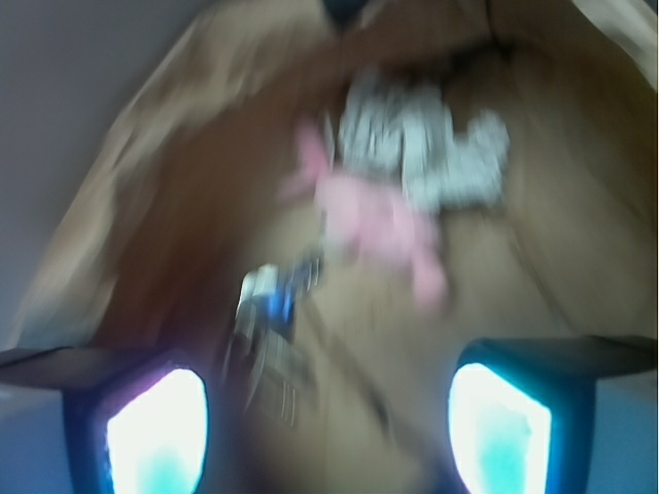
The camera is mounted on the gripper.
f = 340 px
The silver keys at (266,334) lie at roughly 7 inches from the camera.
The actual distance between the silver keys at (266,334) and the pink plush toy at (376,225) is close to 3 inches.
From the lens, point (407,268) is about 6 inches away.
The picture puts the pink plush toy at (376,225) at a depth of 6 inches.
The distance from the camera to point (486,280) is 6 inches.
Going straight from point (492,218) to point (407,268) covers 2 inches.
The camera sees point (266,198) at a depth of 7 inches.
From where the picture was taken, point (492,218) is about 6 inches away.
